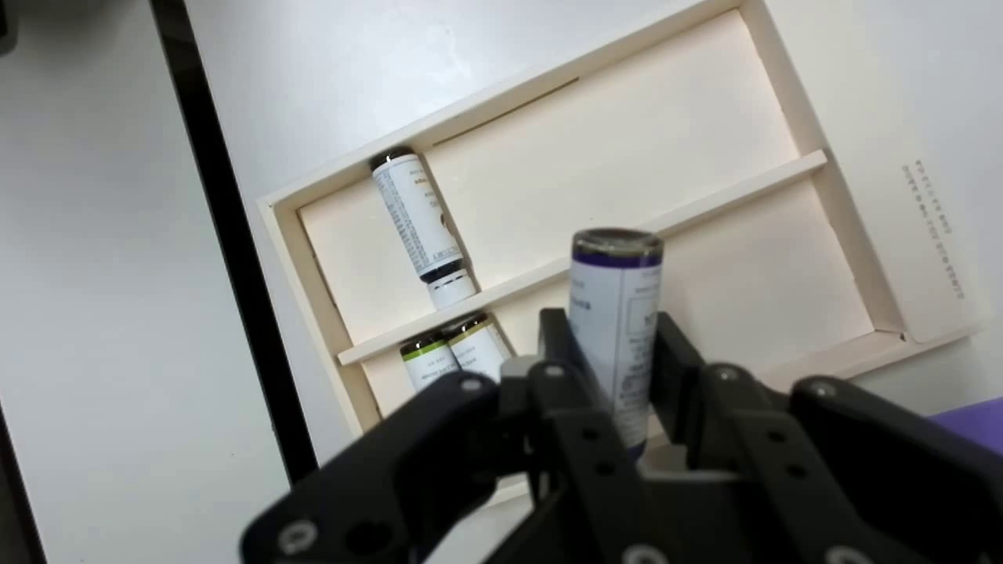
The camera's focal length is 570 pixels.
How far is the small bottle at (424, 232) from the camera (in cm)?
27.8
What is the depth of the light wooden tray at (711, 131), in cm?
25.7
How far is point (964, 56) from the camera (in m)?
0.270
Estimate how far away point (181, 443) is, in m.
0.322
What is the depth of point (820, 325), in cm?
27.9
